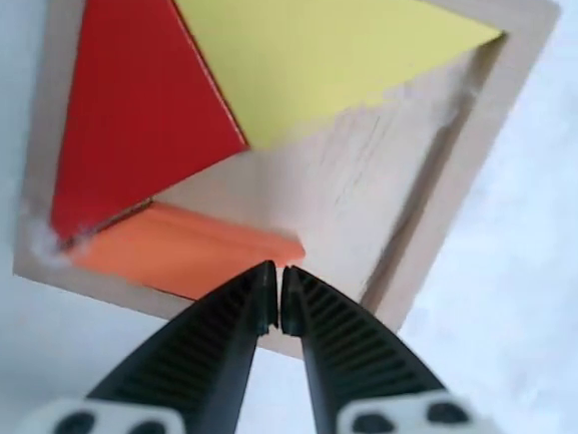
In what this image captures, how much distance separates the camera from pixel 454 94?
0.420 feet

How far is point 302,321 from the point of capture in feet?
0.356

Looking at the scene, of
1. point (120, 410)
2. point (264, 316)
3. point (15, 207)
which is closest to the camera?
point (120, 410)

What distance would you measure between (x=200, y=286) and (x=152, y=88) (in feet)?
0.204

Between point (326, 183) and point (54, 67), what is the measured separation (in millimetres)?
83

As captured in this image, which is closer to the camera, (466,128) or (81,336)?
(466,128)

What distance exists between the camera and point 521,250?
0.490 ft

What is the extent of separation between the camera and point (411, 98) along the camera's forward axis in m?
0.129

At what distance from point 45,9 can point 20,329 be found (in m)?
0.108

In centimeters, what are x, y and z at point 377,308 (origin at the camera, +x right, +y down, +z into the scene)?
(2.9, 3.0, 15.1)

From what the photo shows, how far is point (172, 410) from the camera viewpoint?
0.079 metres

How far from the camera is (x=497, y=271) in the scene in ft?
0.499

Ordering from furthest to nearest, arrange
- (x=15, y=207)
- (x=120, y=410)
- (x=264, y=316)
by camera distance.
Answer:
(x=15, y=207), (x=264, y=316), (x=120, y=410)

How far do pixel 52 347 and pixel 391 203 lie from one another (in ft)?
0.426

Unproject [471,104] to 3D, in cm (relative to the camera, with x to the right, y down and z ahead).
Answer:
(5.1, -3.1, 12.8)

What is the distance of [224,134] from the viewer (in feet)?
0.414

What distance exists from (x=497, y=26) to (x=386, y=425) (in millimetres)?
98

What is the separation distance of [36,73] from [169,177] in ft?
0.160

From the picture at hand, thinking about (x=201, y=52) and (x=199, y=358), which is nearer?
(x=199, y=358)

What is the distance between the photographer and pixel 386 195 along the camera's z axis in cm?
14.2

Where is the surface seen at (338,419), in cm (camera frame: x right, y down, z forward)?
(0.8, 3.4, 7.7)

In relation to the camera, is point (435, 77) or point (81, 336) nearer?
point (435, 77)

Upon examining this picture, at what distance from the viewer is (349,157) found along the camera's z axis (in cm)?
13.8
